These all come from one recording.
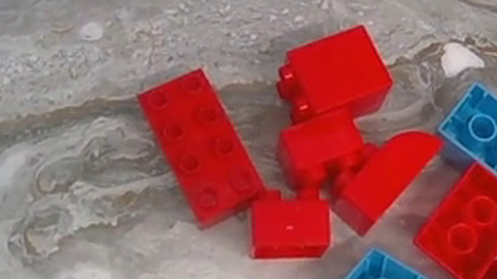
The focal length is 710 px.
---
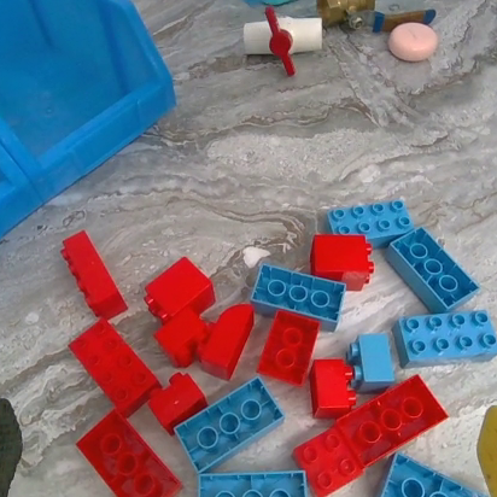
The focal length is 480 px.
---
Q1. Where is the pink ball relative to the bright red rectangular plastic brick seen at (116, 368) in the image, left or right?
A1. right

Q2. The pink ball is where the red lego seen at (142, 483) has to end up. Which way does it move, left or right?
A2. right

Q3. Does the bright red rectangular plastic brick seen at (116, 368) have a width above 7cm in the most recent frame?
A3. Nope

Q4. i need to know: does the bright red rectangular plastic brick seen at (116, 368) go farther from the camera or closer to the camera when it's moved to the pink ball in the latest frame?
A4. farther

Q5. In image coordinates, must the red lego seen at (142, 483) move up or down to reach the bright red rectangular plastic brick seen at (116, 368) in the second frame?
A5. up

